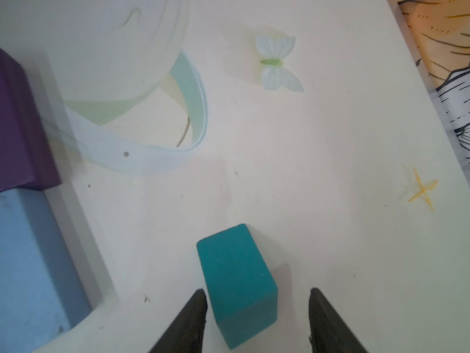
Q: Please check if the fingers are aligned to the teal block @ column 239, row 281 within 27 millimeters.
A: yes
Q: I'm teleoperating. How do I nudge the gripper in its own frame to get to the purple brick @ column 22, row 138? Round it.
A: left: 0.10 meters, then up: 0.07 meters, then forward: 0.02 meters
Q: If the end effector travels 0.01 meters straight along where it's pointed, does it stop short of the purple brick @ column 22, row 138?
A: yes
